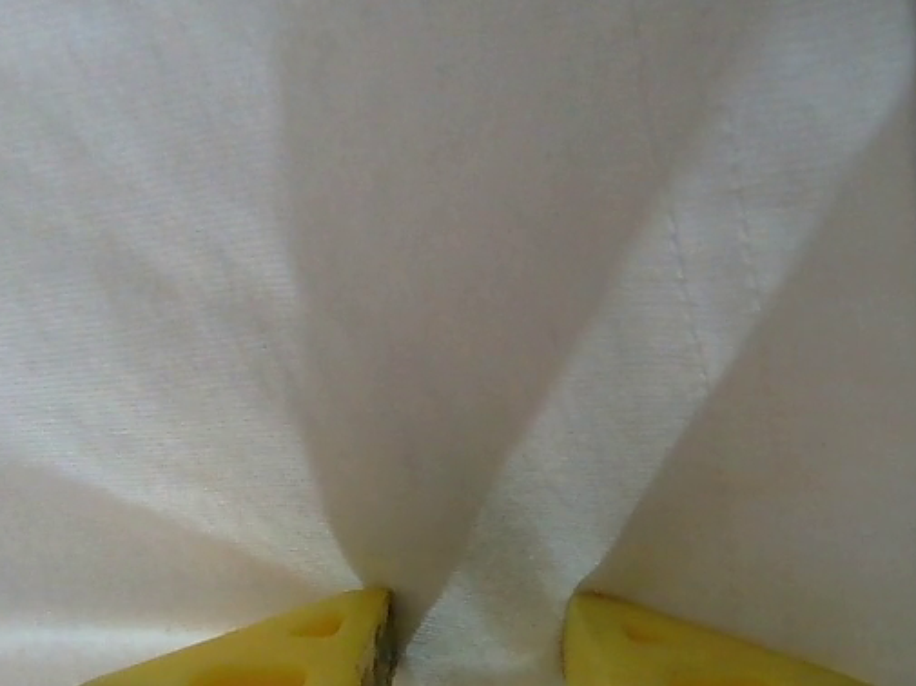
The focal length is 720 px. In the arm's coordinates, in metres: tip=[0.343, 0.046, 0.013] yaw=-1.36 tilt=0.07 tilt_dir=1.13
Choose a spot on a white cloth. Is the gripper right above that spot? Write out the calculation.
White cloth: at (476, 274)
Going straight down, the gripper lands at: (485, 625)
Error right in the picture ≈ -0.001 m
Error up in the picture ≈ 0.048 m
Picture right, in the arm's axes = (cos(yaw), sin(yaw)) = (cos(-1.36), sin(-1.36)) = (0.209, -0.978)
Picture up, in the arm's axes = (-sin(yaw), cos(yaw)) = (0.978, 0.209)
Move = error right × picture right + error up × picture up = -0.001 × (0.209, -0.978) + 0.048 × (0.978, 0.209) = (0.047, 0.011) m
New position = tip + move = (0.343, 0.046) + (0.047, 0.011) = (0.390, 0.057) m
Length of the move = √(0.047² + 0.011²) = 0.048 m
Lined up (within 0.02 m)? 0.048 ≥ 0.02, so no
